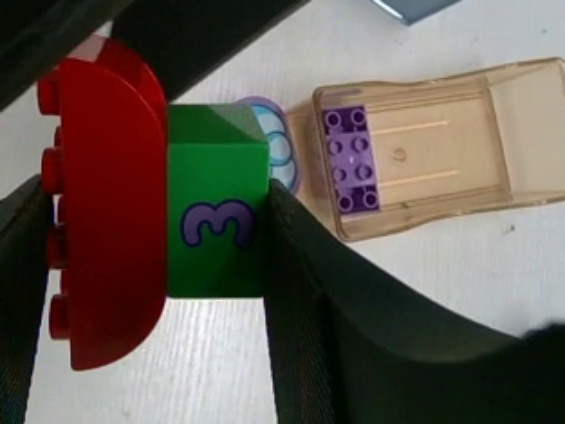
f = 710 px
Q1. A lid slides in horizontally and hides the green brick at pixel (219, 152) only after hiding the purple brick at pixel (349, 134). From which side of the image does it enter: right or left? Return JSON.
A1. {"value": "right"}

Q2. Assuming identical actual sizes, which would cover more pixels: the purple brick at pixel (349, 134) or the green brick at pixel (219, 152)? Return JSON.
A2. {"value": "the green brick"}

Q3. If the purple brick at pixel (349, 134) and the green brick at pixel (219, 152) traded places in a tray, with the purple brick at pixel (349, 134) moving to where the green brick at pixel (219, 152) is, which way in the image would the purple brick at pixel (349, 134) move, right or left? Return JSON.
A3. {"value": "left"}

